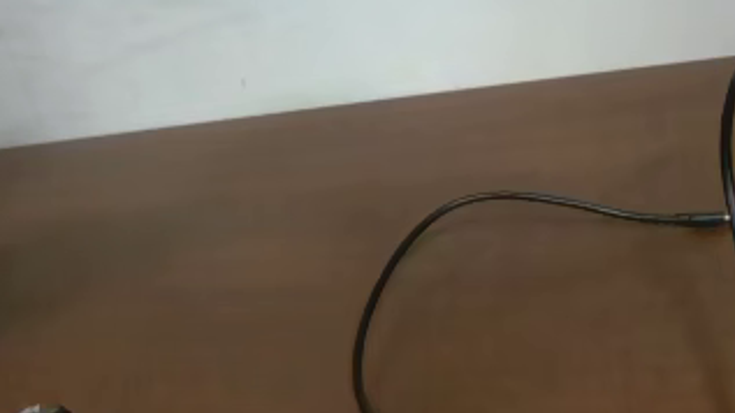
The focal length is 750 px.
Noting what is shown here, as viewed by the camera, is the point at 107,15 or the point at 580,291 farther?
the point at 107,15

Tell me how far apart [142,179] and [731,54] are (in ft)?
1.611

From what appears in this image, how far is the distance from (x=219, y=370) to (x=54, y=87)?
460 millimetres

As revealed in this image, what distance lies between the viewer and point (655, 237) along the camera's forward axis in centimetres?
39.8

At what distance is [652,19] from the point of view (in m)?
0.562

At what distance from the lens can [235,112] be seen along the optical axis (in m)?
0.715

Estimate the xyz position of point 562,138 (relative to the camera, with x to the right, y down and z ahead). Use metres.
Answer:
(0.138, -0.048, 0.520)

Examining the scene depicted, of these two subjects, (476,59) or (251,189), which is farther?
(476,59)

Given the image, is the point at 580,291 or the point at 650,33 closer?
the point at 580,291

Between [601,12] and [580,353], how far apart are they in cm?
32.8

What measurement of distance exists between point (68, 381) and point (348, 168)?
0.774 ft

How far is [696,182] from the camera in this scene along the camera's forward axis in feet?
1.414

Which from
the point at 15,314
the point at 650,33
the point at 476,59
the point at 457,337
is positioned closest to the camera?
the point at 457,337

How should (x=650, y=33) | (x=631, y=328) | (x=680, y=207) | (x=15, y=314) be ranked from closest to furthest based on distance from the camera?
1. (x=631, y=328)
2. (x=680, y=207)
3. (x=15, y=314)
4. (x=650, y=33)

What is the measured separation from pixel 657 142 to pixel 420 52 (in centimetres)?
22.8

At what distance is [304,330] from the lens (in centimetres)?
41.6

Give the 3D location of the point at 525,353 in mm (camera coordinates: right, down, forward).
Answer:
(75, 69, 352)

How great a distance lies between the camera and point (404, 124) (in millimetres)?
608

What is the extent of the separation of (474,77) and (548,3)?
9.0 centimetres

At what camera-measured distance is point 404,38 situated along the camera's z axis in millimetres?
628

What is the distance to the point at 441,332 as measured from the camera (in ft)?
1.255

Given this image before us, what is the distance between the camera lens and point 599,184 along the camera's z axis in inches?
18.00

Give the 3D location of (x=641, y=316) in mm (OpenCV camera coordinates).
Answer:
(131, 53, 351)
